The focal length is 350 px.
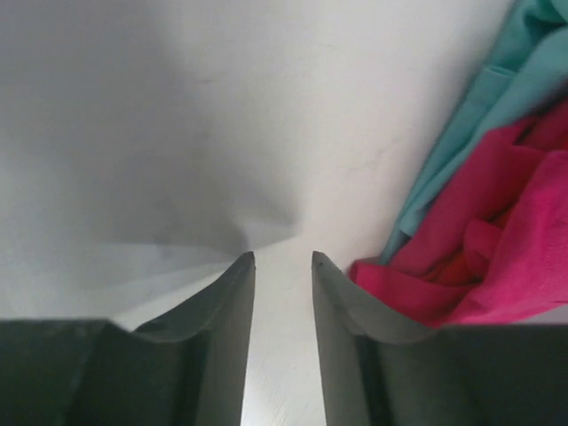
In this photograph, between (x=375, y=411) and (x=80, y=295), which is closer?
(x=375, y=411)

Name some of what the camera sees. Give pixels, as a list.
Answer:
- folded red t-shirt (496, 240)

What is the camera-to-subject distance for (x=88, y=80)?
8.1cm

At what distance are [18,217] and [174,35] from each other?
63 millimetres

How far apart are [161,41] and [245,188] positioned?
2.30 inches

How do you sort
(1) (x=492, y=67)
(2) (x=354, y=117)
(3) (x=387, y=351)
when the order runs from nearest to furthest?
(3) (x=387, y=351), (2) (x=354, y=117), (1) (x=492, y=67)

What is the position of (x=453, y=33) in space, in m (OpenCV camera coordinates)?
(0.068, -0.075, 0.139)

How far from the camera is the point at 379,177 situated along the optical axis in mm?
177

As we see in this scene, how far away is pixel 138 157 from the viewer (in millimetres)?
99

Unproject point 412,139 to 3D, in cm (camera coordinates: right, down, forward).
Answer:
(6.4, -3.9, 17.3)

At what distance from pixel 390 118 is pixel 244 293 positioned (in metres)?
0.10

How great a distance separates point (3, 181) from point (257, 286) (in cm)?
11.5

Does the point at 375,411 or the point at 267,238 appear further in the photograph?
the point at 267,238

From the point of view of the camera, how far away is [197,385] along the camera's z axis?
0.215ft

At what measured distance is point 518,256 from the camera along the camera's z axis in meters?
0.15

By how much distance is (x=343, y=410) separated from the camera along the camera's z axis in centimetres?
8.8

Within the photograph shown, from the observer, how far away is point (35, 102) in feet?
0.26

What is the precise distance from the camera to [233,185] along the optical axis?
0.13 meters
